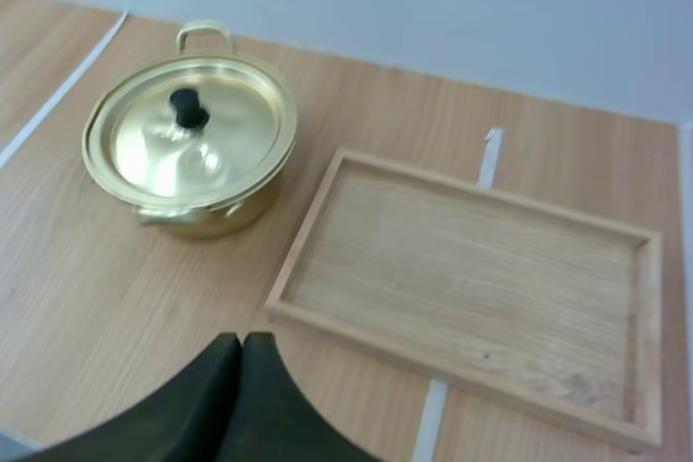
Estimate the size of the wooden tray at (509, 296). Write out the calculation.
True span ≈ 25.8 cm
Opposite edges: (303, 222), (659, 347)
Apparent span = √((659 - 303)² + (347 - 222)²) = 377 px
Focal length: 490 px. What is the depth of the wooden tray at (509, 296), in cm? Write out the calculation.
Distance from the camera = focal length · true span / apparent span = 490 · 25.8 / 377 = 33.5 cm
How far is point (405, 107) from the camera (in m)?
0.467
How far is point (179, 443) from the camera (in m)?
0.063
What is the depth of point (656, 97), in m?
0.447
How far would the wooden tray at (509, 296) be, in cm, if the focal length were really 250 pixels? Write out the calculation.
Distance from the camera = focal length · true span / apparent span = 250 · 25.8 / 377 = 17.1 cm
